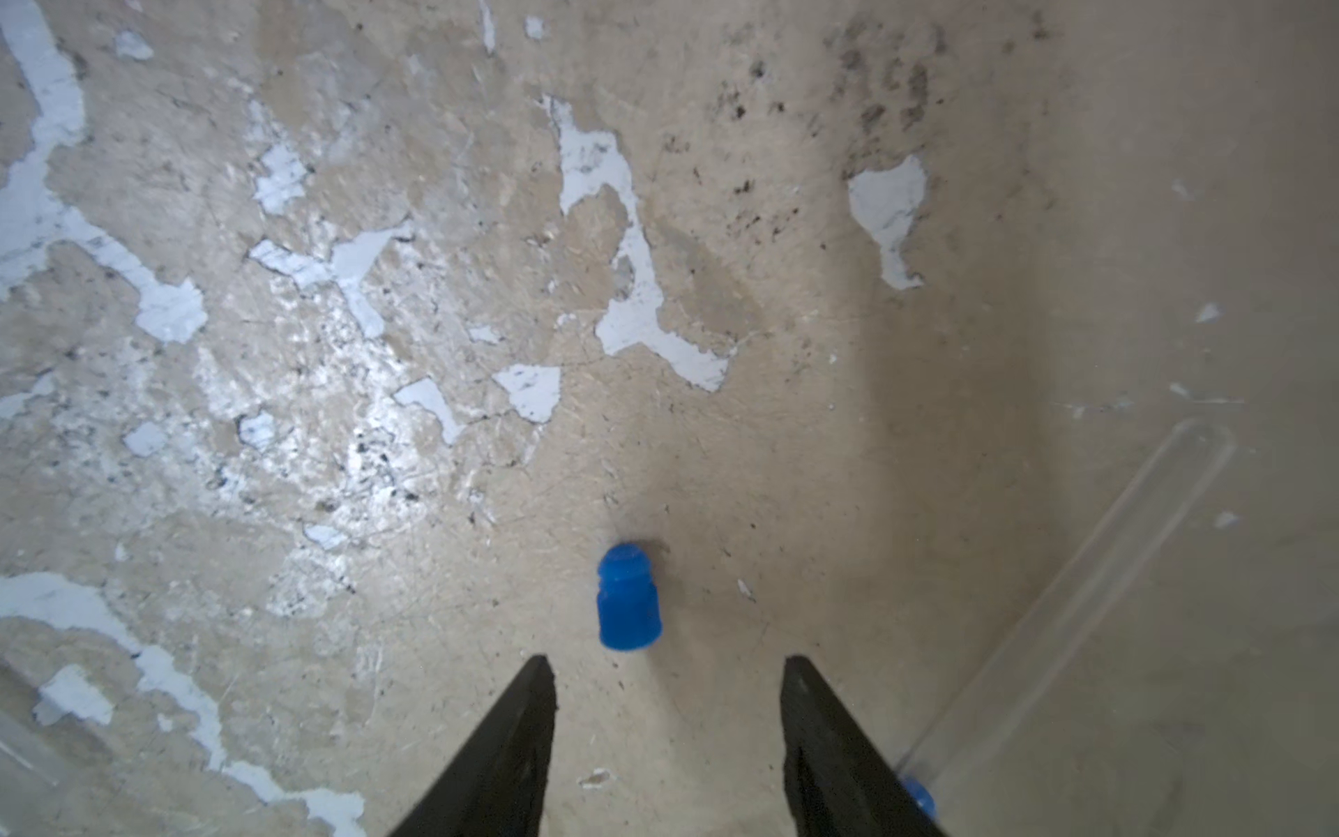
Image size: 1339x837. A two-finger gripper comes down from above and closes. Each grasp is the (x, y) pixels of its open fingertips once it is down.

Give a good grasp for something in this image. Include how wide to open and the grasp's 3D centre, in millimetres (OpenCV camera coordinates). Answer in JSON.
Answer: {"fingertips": [[552, 597], [695, 566]], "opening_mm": 38, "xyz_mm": [-11, 40, 123]}

